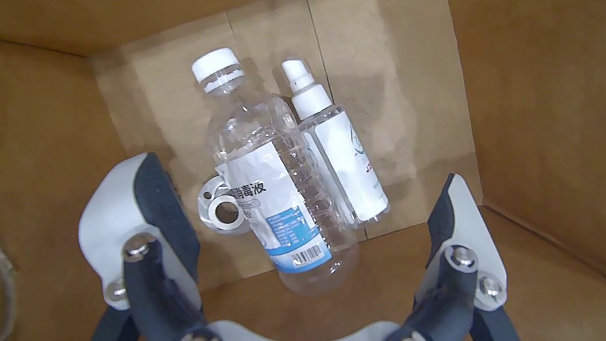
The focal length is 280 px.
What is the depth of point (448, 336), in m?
0.06
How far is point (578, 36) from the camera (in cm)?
12.6
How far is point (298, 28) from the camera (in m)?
0.23
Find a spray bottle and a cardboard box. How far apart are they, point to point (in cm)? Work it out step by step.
Spray bottle: pixel (346, 157), depth ~ 20.6 cm
Cardboard box: pixel (528, 86), depth ~ 16.8 cm
Offset in the image plane ~ 11.8 cm
Depth offset = 20.6 - 16.8 = 3.8 cm
Distance = sqrt(offset in the image plane**2 + depth offset**2) = sqrt(11.8**2 + 3.8**2) = 12.4 cm
